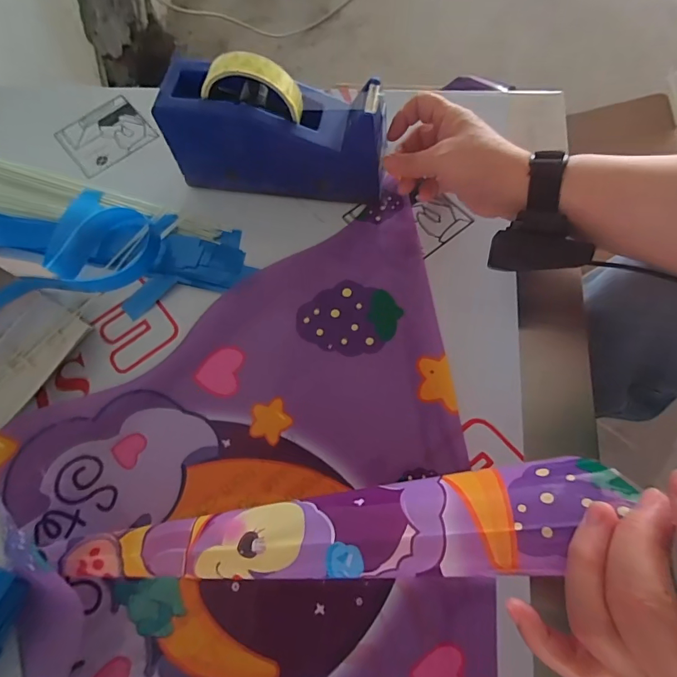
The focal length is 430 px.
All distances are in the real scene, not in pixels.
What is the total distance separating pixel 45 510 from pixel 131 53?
4.152 ft

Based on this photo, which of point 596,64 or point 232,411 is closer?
point 232,411

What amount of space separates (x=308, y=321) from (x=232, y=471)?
0.144 metres

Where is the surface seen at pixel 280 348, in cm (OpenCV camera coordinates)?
(-5.2, 0.9, 39.2)

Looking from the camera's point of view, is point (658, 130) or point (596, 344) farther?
point (658, 130)

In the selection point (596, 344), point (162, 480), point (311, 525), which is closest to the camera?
point (311, 525)

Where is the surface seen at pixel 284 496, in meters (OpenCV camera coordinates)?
(-0.043, 0.126, 0.344)

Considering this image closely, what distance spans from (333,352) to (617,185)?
0.249 meters

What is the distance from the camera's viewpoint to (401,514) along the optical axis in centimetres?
23.6

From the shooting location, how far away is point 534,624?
19.0cm

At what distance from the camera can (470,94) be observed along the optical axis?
476mm

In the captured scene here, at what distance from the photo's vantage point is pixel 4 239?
427 mm

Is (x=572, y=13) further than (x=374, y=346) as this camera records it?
Yes

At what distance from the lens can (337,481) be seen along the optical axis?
344 mm

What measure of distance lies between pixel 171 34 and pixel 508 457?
1380 millimetres

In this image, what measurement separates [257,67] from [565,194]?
0.849 ft

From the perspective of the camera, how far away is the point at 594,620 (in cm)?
17.0

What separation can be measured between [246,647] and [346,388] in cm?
20.3

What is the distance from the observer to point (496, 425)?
353 millimetres

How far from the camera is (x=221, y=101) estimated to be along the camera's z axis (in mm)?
370

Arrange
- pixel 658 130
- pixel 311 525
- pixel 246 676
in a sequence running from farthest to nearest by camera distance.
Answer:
pixel 658 130 → pixel 246 676 → pixel 311 525

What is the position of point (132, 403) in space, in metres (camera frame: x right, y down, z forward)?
(-0.179, 0.056, 0.377)

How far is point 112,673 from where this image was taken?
314 millimetres
